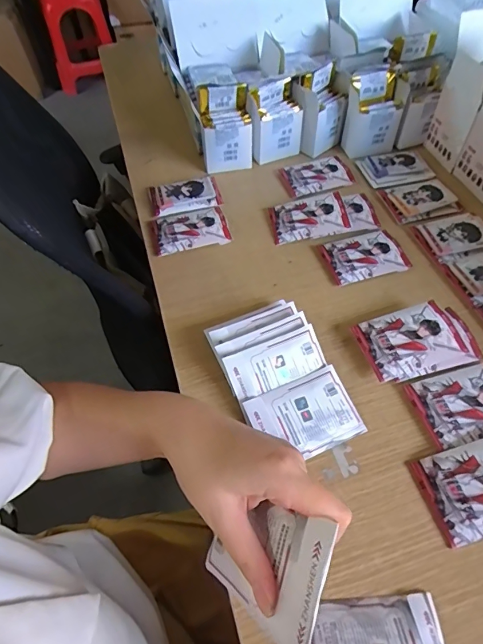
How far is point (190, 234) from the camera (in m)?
0.571
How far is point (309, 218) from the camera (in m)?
0.569
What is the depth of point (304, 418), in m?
0.400
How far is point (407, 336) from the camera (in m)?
0.443
